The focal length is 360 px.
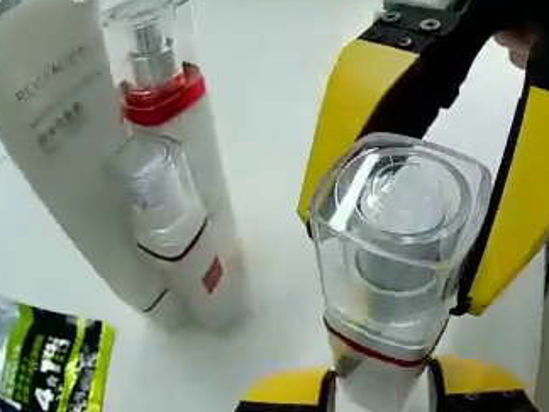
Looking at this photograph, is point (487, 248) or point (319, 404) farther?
point (319, 404)

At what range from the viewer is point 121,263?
15.9 cm

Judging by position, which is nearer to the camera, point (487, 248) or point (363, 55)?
point (487, 248)

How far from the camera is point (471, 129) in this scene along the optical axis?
1.060 ft

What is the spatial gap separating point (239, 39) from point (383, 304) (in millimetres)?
529

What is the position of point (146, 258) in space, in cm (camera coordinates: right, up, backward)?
(-6.1, -2.4, -16.0)

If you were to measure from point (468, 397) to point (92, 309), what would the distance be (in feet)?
0.767

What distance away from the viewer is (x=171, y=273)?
155 millimetres

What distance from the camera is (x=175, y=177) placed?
13.5 cm

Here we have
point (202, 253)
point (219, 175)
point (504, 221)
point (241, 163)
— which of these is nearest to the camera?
point (504, 221)

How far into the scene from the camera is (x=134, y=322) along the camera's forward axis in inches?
8.45

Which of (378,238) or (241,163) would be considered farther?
(241,163)

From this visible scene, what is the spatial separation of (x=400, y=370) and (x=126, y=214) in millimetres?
120

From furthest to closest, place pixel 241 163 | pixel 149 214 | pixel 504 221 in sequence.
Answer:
pixel 241 163 > pixel 149 214 > pixel 504 221

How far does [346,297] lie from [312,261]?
16.5 cm

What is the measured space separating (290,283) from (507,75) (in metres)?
0.441

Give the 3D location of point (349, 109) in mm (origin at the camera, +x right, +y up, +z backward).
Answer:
(16, 21, -76)

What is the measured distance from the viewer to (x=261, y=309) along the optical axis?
0.215m

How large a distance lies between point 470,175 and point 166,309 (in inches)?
7.07

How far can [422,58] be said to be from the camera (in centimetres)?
7.6

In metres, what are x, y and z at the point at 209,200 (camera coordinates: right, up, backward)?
(-0.036, 0.003, -0.192)

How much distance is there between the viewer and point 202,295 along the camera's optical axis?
0.171 m

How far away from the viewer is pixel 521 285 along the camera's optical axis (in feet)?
0.654
